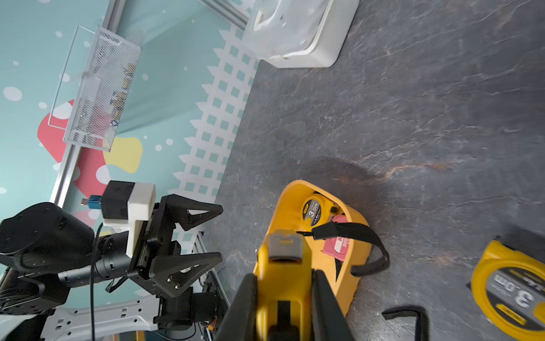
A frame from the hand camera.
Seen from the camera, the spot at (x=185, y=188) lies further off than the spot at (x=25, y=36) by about 27 cm.
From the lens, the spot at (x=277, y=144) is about 56 cm away.
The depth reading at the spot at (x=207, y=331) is 62 cm.
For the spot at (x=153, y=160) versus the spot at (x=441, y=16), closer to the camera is the spot at (x=441, y=16).
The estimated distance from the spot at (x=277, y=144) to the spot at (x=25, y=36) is 64 cm.
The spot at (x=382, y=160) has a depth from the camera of 32 cm.
